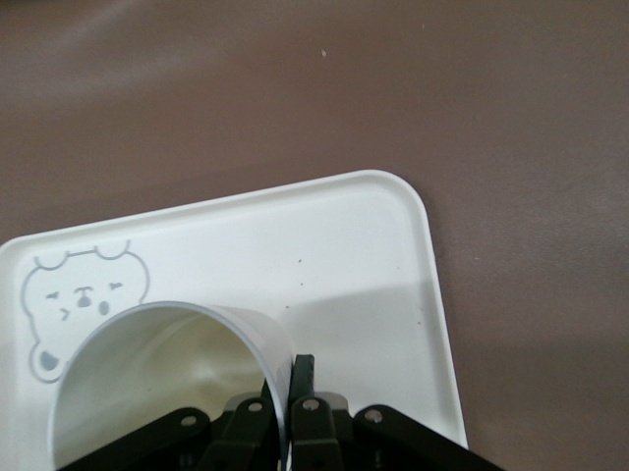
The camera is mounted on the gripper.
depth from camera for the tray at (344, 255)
23.1 cm.
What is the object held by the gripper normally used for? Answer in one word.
Drinking
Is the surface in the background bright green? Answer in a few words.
No, it is brown.
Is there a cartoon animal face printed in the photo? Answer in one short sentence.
Yes, there is a grey cartoon animal face.
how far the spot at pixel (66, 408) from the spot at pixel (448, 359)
17.6 cm.
